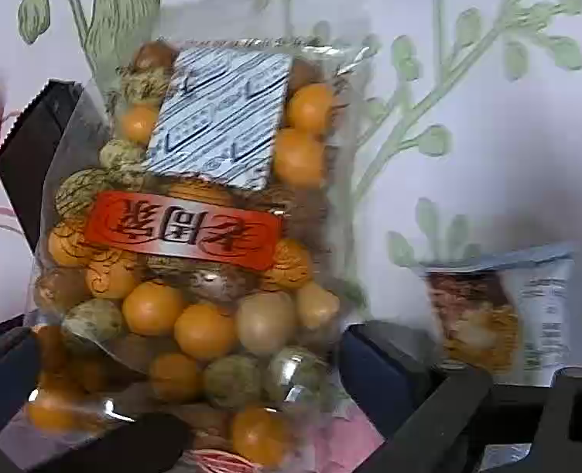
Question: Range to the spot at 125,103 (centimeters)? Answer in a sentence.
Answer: The spot at 125,103 appears at a camera distance of 18.6 cm.

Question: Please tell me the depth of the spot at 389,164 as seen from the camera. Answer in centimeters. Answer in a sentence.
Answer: The depth at the spot at 389,164 is 17.1 cm.

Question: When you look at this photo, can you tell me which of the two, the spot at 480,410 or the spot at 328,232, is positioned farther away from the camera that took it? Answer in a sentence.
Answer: Given the spot at 480,410 and the spot at 328,232, the farther one from the lens is the spot at 328,232.

